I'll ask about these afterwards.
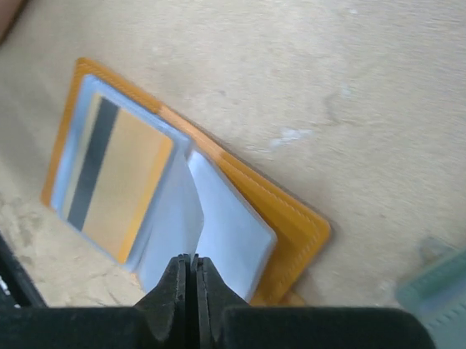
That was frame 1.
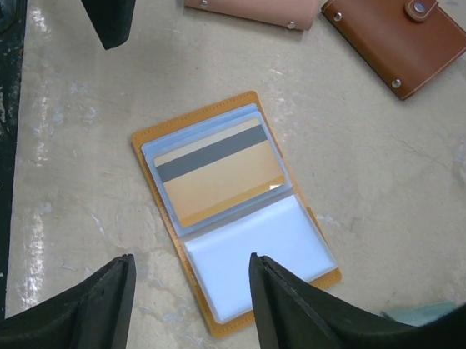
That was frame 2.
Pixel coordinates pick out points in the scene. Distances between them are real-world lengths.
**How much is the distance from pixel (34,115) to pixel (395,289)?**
~30.5 centimeters

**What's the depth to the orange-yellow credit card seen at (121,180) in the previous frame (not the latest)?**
~19.4 centimeters

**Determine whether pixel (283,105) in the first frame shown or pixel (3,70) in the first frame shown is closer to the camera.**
Pixel (283,105) in the first frame shown

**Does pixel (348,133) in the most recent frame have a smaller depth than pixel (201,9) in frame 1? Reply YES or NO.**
NO

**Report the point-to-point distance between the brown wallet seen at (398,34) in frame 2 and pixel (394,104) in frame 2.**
~5.6 centimeters

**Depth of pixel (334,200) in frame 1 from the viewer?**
~15.5 centimeters

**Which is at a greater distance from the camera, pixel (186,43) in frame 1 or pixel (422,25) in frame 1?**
Pixel (186,43) in frame 1

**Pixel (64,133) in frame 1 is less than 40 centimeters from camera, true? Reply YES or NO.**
YES

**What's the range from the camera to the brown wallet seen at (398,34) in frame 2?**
~31.1 centimeters

